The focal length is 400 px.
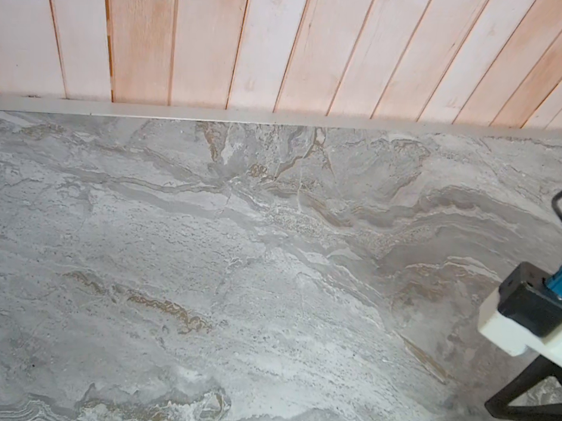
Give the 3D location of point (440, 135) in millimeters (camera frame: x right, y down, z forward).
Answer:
(210, -92, 562)

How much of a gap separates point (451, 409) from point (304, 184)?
238mm

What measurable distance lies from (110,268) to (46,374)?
0.289ft

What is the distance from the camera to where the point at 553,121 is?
67.4cm

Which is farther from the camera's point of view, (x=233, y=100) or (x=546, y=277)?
(x=233, y=100)

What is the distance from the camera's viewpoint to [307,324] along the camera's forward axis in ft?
1.122

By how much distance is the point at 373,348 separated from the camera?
347 millimetres

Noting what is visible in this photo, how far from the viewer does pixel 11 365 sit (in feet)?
0.848

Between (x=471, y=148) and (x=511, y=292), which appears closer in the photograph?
(x=511, y=292)

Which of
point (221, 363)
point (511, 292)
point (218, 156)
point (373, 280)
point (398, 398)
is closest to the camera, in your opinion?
point (511, 292)

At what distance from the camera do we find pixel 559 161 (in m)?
0.604

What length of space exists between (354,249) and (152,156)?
0.726ft

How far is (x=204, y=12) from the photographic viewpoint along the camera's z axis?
1.371 feet

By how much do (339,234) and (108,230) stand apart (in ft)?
0.725

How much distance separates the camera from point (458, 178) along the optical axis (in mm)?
517

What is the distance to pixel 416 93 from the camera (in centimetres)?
56.7

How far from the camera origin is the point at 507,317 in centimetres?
24.8

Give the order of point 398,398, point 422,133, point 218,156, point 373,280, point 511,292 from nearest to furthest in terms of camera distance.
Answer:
point 511,292 → point 398,398 → point 373,280 → point 218,156 → point 422,133

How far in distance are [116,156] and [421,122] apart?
400 millimetres

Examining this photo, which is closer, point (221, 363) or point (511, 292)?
point (511, 292)

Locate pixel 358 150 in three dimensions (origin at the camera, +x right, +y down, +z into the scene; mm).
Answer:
(90, -65, 495)

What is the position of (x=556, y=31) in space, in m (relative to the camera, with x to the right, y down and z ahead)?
(0.343, -0.208, 0.549)

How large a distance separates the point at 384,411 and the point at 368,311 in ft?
0.264
